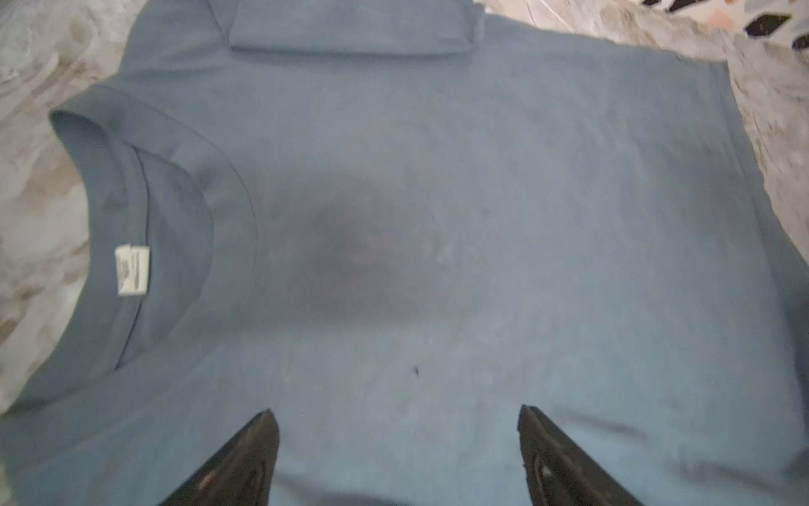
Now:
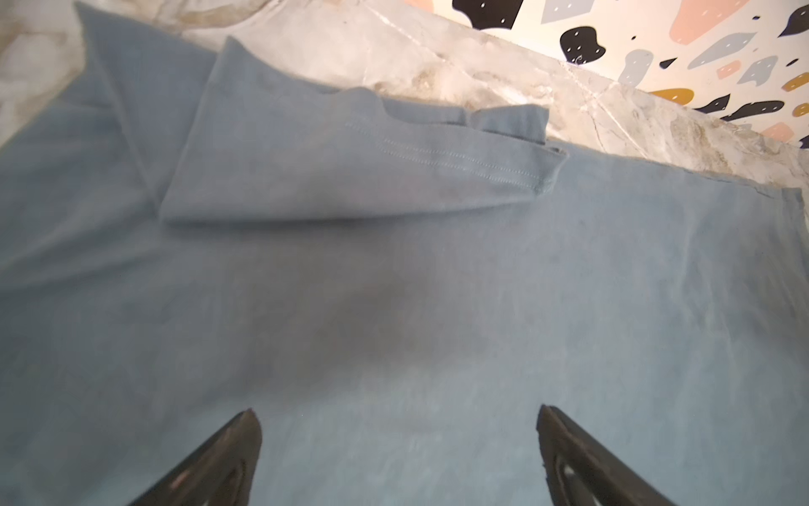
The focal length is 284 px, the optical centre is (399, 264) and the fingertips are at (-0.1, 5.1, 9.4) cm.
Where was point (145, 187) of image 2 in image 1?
[219, 26]
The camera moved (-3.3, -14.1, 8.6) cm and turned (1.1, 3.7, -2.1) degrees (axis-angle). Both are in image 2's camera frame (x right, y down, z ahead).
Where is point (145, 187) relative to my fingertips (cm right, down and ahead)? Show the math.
Same point in image 1: (219, 26)
Lens distortion: small, but non-square pixels can throw off triangulation
Estimated depth ≈ 12.8 cm
Right of the camera ≈ -11.5 cm
Down from the camera ≈ -3.2 cm
Offset = (right, down, depth) - fingertips = (-11.5, -3.2, 12.8) - (-0.1, 5.1, 9.4) = (-11.4, -8.3, 3.4) cm
Between the fingers? no
